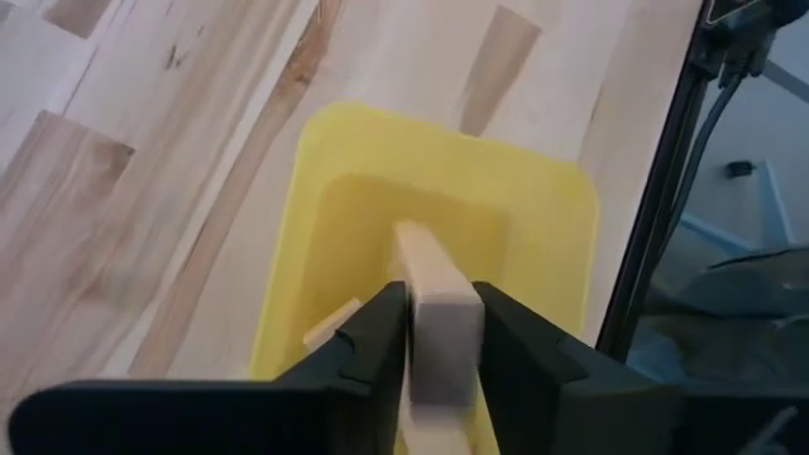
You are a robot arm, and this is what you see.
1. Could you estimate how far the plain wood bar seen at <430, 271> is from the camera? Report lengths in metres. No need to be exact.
~0.11 m
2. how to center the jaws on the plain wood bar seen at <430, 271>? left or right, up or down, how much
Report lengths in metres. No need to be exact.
0.00 m to the left / 0.01 m up
